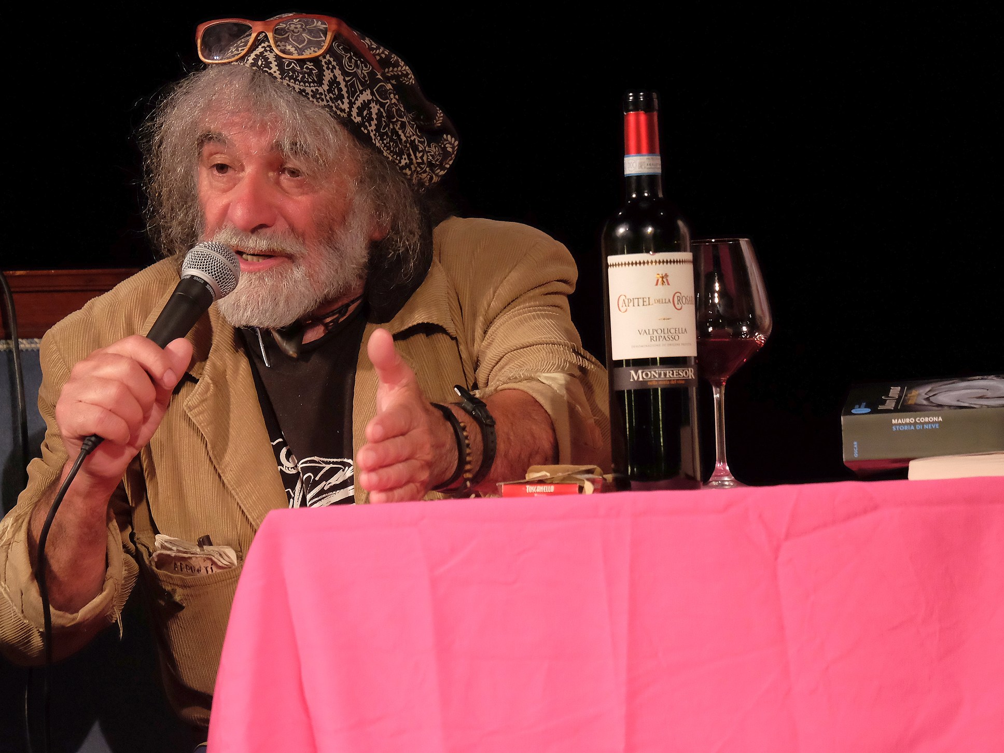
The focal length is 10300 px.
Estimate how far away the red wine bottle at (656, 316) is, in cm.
862.0
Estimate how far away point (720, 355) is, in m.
8.66
